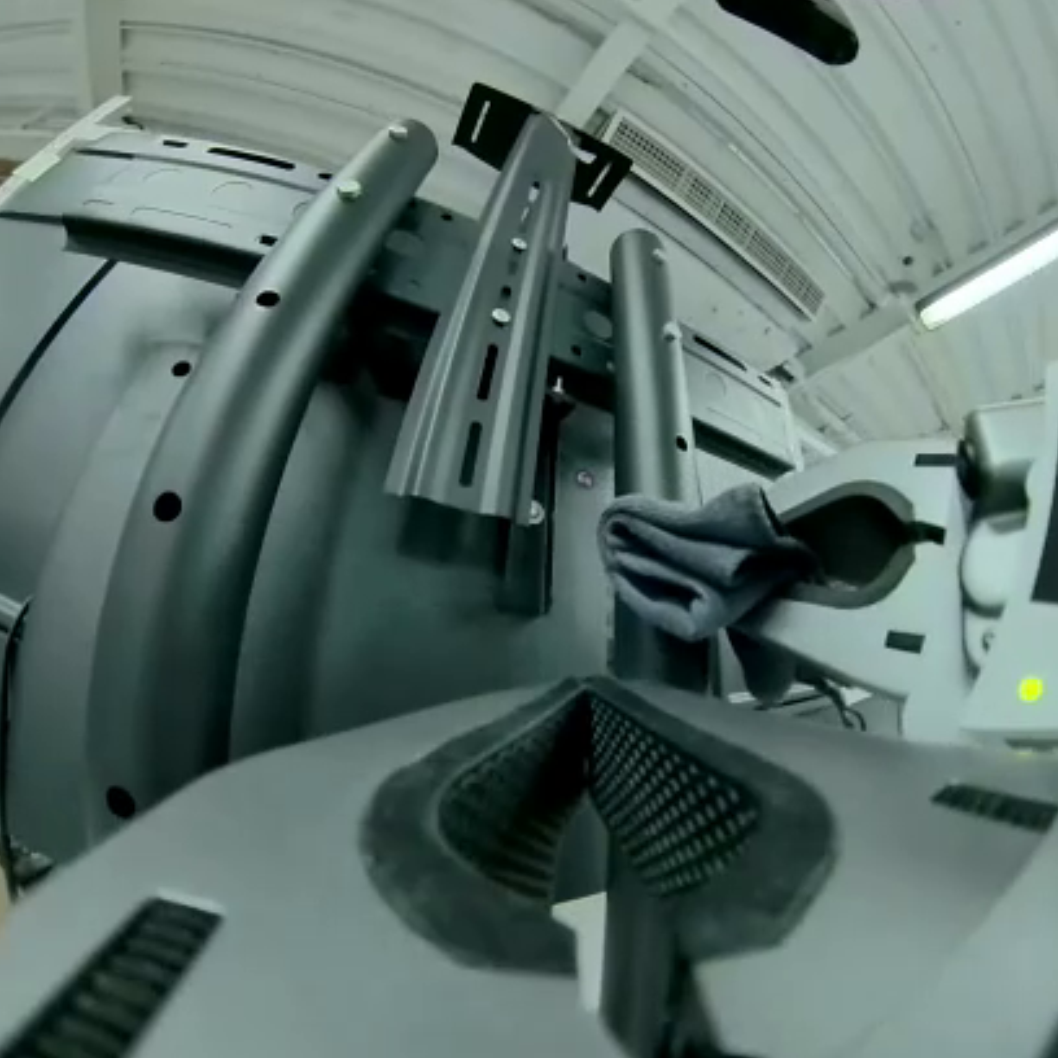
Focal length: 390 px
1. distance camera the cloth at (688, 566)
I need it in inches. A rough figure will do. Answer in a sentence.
The distance between the lens and the cloth at (688, 566) is 5 in.
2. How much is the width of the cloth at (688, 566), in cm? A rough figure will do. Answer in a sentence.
The physical width of the cloth at (688, 566) comes out to 5 cm.
